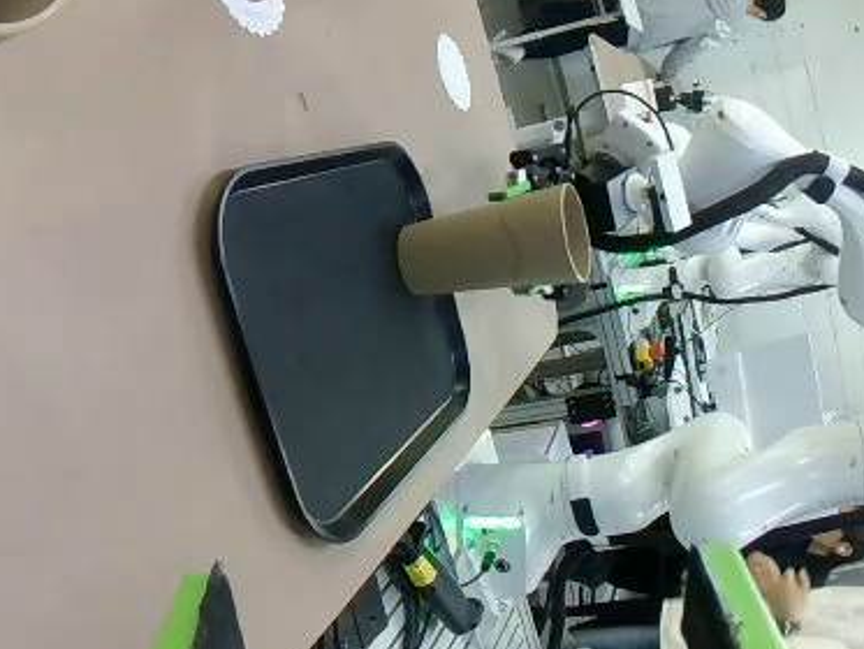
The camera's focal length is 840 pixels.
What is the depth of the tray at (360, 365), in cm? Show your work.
Real span ≈ 26.1 cm
Edges: (301, 160), (389, 494)
Apparent span = √((389 - 301)² + (494 - 160)²) = 345 px
Distance from the camera = focal length · real span / apparent span = 840 · 26.1 / 345 = 63.5 cm
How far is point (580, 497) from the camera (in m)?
1.044
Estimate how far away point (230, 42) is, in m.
0.558
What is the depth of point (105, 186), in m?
0.424
